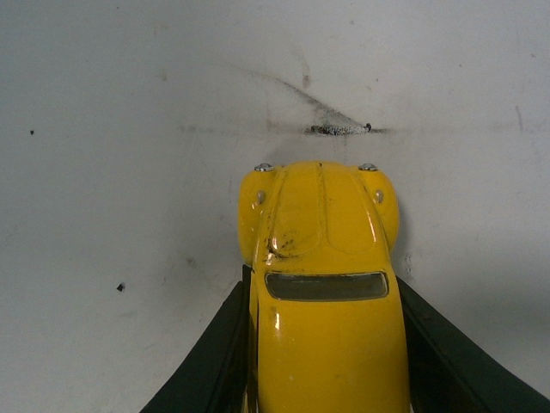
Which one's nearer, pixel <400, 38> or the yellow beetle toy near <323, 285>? The yellow beetle toy near <323, 285>.
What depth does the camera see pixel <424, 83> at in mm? Around 131 mm.
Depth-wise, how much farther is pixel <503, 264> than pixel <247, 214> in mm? Around 24 mm.
